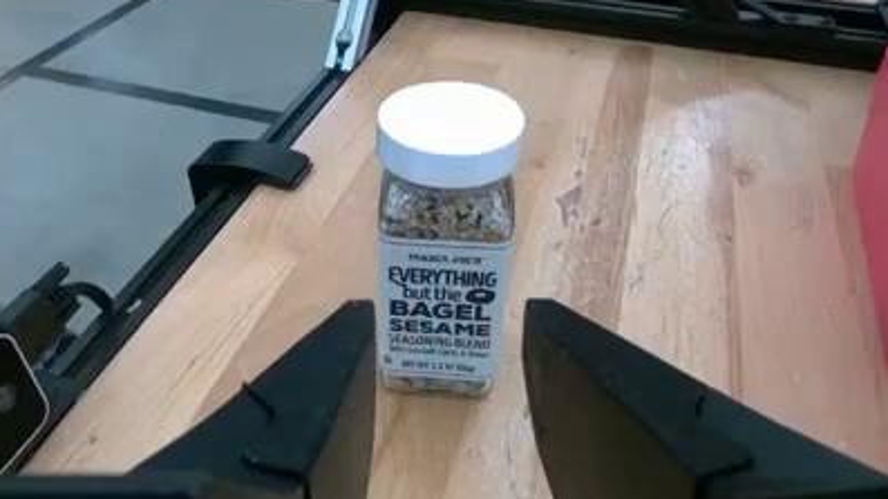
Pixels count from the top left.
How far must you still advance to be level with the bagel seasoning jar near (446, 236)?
4.3 inches ahead.
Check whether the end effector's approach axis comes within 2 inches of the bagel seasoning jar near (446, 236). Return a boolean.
true
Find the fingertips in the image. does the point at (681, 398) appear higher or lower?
In the image, the point at (681, 398) appears lower than the fingertips.
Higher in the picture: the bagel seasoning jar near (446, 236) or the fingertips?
In the picture, the bagel seasoning jar near (446, 236) appears higher than the fingertips.
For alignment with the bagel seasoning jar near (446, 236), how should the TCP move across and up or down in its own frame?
It's 0.4 inches to the right and 1.3 inches down.
